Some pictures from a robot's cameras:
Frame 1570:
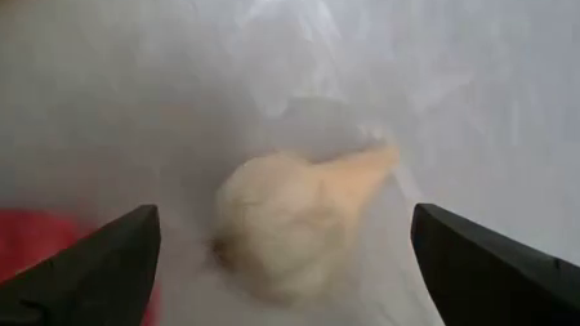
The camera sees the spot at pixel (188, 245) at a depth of 15.9 cm.
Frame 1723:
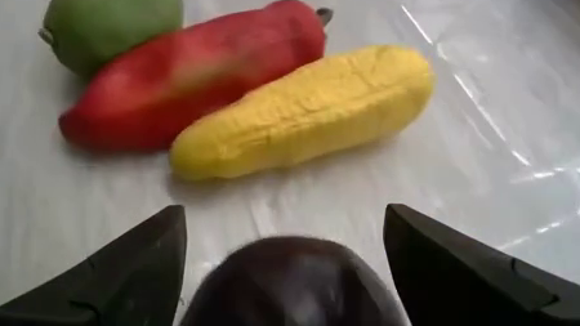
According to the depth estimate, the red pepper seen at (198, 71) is 18.1 cm from the camera.
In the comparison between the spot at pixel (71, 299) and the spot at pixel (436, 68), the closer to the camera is the spot at pixel (71, 299).
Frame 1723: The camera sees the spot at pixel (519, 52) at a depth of 28.3 cm.
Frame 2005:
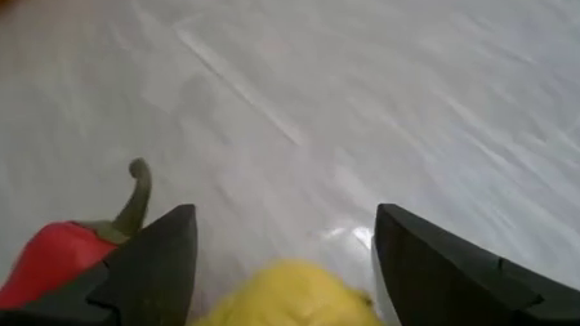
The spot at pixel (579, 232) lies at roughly 11.7 cm from the camera.
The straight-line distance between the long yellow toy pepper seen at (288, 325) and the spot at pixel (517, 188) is 7.6 cm.
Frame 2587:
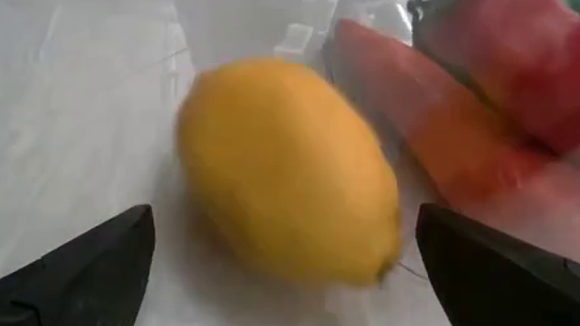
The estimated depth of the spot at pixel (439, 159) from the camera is 16.9 cm.
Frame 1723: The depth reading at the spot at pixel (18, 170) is 16.9 cm.
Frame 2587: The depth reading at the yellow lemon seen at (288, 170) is 10.9 cm.
